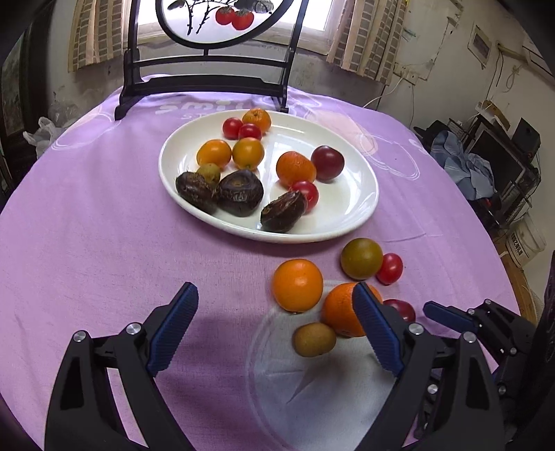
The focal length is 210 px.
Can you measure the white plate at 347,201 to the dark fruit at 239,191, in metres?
0.128 metres
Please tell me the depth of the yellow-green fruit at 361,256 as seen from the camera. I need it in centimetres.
16.7 centimetres
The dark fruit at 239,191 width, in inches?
1.7 inches
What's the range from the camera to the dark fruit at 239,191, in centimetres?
18.3 centimetres
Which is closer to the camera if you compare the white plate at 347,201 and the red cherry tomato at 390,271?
the red cherry tomato
